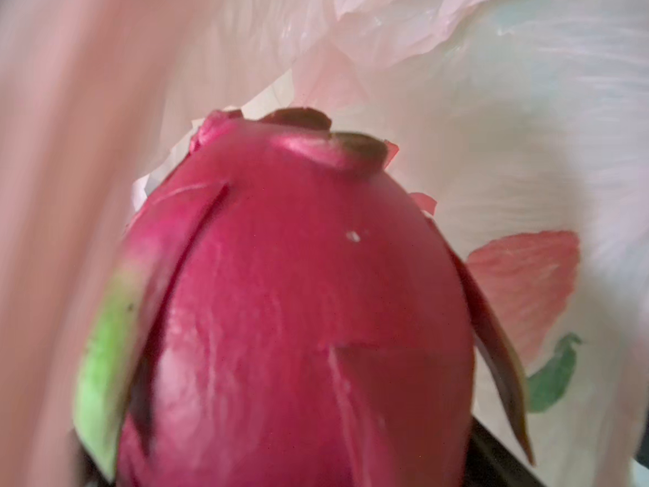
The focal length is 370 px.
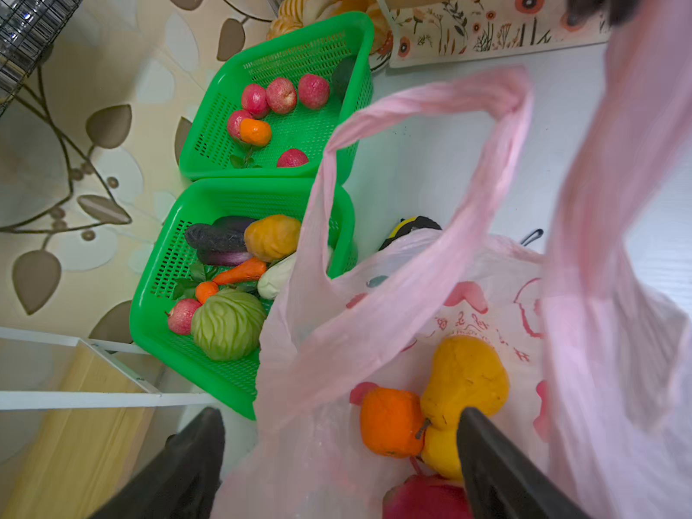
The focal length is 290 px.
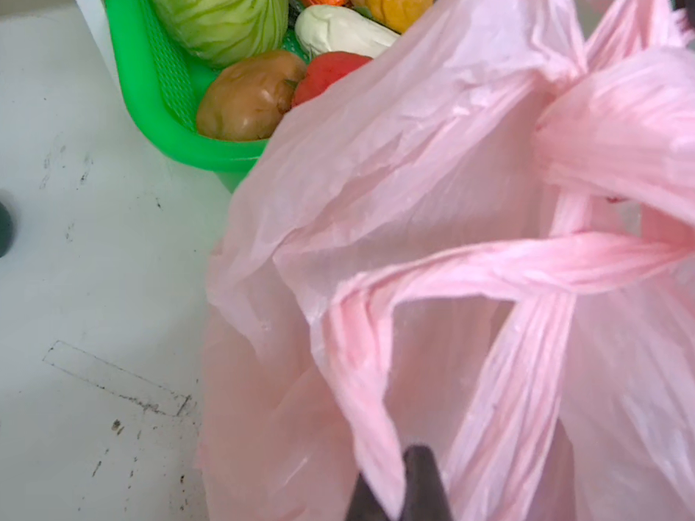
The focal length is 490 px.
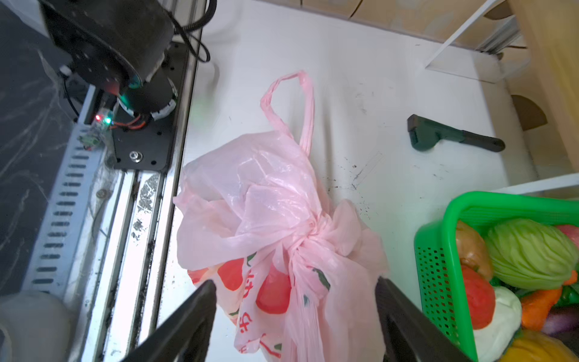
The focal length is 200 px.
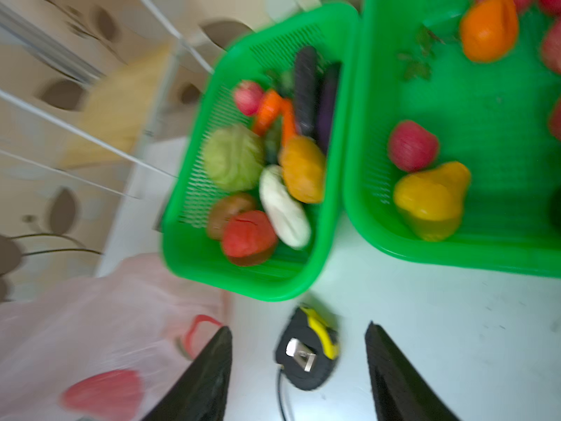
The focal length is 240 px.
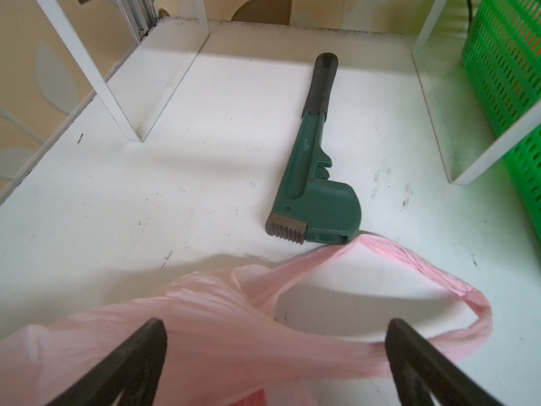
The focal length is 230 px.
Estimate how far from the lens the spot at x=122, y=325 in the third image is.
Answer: approx. 12.2 in
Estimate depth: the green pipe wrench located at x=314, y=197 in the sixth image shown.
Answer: approx. 6.2 in
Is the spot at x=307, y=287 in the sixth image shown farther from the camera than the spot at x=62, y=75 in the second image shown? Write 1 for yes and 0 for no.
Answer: 0
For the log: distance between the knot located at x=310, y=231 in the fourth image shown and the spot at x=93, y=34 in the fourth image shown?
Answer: approx. 8.5 in
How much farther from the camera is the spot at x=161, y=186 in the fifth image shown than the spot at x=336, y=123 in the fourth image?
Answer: 9.0 in
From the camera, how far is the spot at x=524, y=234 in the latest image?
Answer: approx. 6.3 in
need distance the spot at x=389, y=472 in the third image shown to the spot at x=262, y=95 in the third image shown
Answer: approx. 10.5 in
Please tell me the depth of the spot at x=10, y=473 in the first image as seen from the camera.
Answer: approx. 4.1 in
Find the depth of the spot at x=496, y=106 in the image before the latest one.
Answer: approx. 9.9 in
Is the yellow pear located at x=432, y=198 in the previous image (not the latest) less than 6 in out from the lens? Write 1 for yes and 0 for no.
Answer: 0
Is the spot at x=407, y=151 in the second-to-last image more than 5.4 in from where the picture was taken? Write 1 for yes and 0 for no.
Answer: 1
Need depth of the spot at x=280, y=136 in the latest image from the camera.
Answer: approx. 8.5 in
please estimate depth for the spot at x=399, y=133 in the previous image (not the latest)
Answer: approx. 9.9 in
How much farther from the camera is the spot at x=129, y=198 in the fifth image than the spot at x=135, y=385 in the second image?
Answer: 13.9 in
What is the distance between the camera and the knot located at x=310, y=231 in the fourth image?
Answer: approx. 5.8 in
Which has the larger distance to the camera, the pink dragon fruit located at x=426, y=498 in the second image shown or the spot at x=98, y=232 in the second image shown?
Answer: the spot at x=98, y=232 in the second image shown
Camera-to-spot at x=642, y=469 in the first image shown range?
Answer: approx. 8.9 in
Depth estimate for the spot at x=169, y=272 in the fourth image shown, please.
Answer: approx. 9.7 in
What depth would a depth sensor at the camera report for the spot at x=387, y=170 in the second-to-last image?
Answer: approx. 11.0 in
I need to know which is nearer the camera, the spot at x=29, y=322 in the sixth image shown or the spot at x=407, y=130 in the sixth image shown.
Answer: the spot at x=29, y=322 in the sixth image shown
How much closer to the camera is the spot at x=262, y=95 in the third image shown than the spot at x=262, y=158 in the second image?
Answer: 10.6 in
